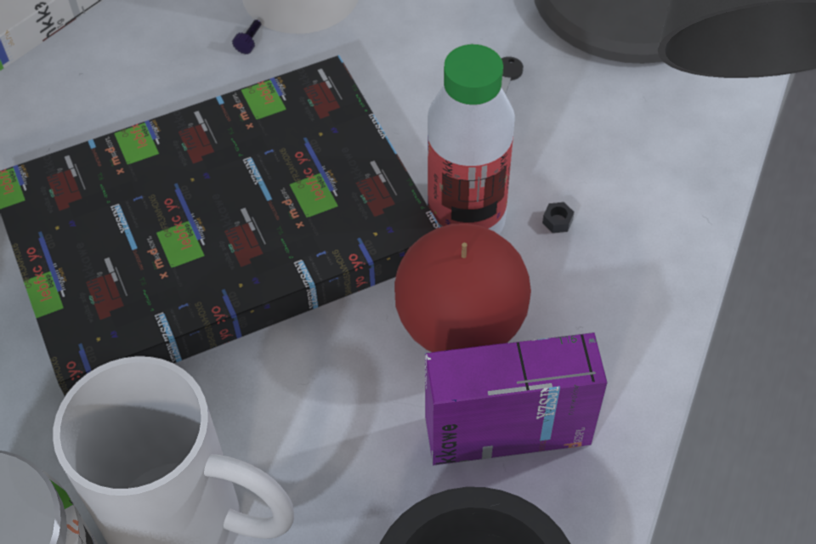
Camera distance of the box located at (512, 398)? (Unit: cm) About 58.3 centimetres.
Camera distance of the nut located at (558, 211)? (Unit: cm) About 72.0 centimetres.
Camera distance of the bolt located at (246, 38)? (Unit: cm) About 78.8 centimetres.
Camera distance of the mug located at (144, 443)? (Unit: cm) About 60.8 centimetres.
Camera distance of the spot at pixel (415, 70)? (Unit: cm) About 78.9 centimetres.
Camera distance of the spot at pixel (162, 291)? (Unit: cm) About 67.0 centimetres.
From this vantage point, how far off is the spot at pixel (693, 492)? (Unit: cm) About 156.0 centimetres.
